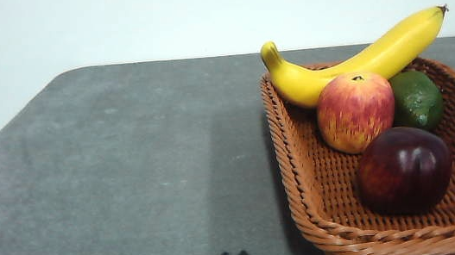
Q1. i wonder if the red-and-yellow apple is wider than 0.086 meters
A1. No.

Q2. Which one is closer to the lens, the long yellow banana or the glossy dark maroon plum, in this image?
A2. The glossy dark maroon plum is nearer.

